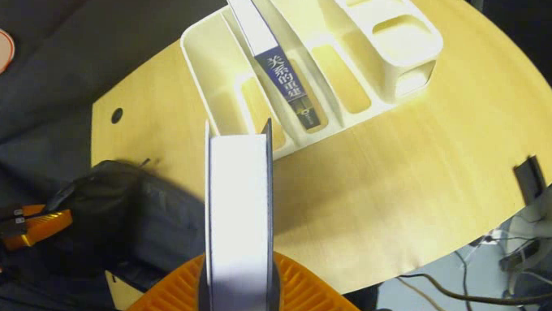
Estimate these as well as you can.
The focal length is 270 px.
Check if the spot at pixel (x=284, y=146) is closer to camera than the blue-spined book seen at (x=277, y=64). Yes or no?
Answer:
no
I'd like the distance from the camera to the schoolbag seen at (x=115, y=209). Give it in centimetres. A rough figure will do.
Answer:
39 cm
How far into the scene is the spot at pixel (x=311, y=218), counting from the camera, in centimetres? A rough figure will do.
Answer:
42 cm
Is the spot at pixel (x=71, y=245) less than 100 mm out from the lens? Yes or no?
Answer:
no
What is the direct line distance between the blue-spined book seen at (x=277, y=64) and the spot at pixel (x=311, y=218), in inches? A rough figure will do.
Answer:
11 in
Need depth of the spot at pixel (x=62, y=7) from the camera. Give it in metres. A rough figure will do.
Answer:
0.34 m
